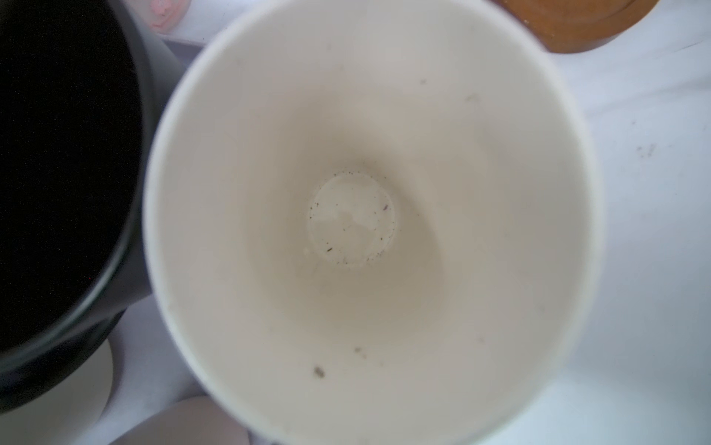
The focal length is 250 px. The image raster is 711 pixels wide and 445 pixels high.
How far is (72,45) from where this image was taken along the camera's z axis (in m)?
0.074

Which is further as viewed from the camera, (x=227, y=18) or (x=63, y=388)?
(x=227, y=18)

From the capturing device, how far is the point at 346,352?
0.070 m

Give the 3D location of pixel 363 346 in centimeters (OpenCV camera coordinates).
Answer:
(0.5, 3.7, 7.2)

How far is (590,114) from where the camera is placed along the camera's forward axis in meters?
0.150

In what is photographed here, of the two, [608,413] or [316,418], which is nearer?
[316,418]

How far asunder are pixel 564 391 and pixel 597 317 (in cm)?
4.5

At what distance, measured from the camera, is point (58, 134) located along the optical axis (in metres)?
0.096

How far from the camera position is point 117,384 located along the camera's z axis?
148 mm

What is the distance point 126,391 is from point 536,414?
0.243 meters

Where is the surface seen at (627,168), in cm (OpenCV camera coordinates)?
(16.9, -2.3, 14.9)

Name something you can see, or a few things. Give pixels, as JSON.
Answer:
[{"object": "pale cup", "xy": [354, 215]}]

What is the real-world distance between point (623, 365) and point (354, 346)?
0.183 metres

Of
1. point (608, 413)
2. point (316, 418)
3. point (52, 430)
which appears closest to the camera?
point (316, 418)

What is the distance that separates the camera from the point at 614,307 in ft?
0.481

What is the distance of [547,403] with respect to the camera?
0.146m

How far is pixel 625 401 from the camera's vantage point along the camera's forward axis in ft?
0.476

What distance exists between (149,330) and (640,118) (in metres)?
0.319
